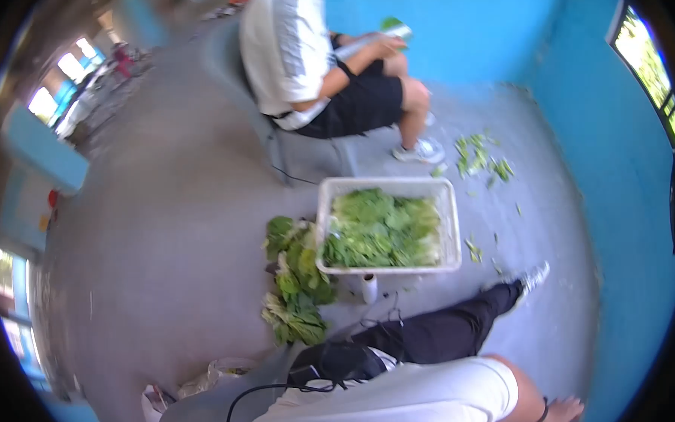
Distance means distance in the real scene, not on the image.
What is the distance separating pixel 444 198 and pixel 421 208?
109mm

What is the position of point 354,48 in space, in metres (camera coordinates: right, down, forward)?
(0.059, -0.553, 0.646)

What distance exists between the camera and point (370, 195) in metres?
0.927

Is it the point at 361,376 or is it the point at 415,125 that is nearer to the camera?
the point at 361,376

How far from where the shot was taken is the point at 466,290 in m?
0.982

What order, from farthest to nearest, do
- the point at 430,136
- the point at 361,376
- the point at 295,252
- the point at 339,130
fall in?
1. the point at 430,136
2. the point at 295,252
3. the point at 339,130
4. the point at 361,376

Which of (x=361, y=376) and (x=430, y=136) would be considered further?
(x=430, y=136)

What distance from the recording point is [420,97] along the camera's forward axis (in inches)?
27.86

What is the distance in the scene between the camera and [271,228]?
114.4cm

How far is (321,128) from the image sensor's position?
78.0 cm

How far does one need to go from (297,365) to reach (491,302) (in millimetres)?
683

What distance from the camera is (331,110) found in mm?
730

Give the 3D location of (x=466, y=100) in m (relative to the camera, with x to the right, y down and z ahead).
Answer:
(0.995, -0.843, 1.431)

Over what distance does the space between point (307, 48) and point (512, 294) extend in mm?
1135

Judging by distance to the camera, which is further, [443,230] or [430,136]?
[430,136]

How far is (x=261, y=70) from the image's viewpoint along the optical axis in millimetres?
549

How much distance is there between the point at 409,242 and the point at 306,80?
2.356 ft

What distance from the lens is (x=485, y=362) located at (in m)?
0.163

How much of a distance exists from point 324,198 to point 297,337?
0.620 meters

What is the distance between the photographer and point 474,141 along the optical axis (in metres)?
1.237

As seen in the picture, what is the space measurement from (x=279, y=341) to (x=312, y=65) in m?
1.092

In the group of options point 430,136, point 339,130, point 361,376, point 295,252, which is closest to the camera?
point 361,376

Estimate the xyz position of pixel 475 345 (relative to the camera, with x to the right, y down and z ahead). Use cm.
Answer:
(41.8, 41.3, 52.5)
